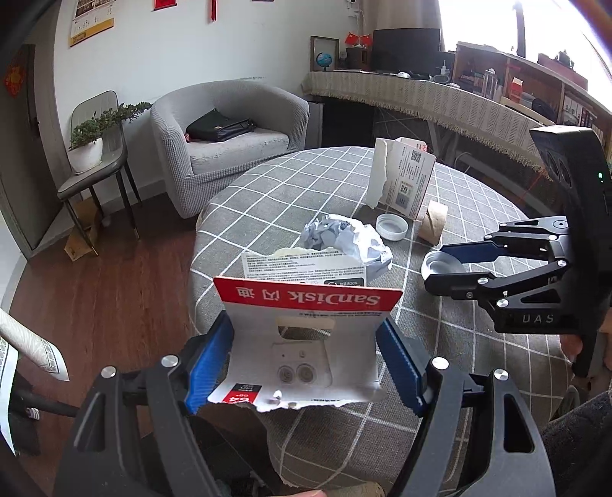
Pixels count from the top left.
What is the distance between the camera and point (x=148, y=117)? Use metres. around 0.987 m
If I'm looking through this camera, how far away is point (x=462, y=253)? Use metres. around 0.168 m
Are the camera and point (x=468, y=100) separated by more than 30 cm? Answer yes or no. yes
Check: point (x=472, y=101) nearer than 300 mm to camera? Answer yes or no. no
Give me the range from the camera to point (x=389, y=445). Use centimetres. around 8.6 cm
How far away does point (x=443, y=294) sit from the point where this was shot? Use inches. around 5.8 in
